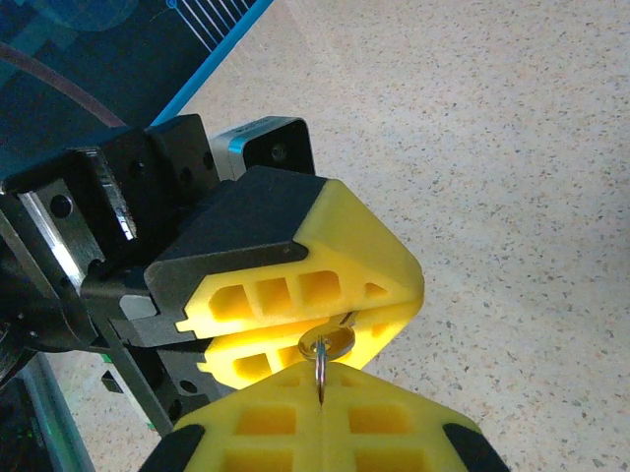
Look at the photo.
Prompt: Say which is nearer to the lens: the spot at <467, 52> or the spot at <318, 322>.
Response: Between the spot at <467, 52> and the spot at <318, 322>, the one that comes first in depth is the spot at <318, 322>.

Prompt: When you look at this photo, can you tell me which of the two, the spot at <34, 232> or the spot at <397, 105>, is positioned farther away from the camera that took it?
Response: For the spot at <34, 232> versus the spot at <397, 105>, the deeper object is the spot at <397, 105>.

Prompt: So how far is the spot at <610, 376> from the spot at <318, 322>? I need it in inches.
Response: The straight-line distance between the spot at <610, 376> and the spot at <318, 322> is 7.3 in.

Prompt: Out of the spot at <610, 376> and the spot at <392, 264>, which one is the farther away?
Response: Looking at the spot at <610, 376> and the spot at <392, 264>, the one further back is the spot at <610, 376>.

Prompt: what's the real distance the spot at <397, 105> to the spot at <589, 206>
I need it in inches.
Response: Measured in 3D, the distance from the spot at <397, 105> to the spot at <589, 206> is 7.8 in.

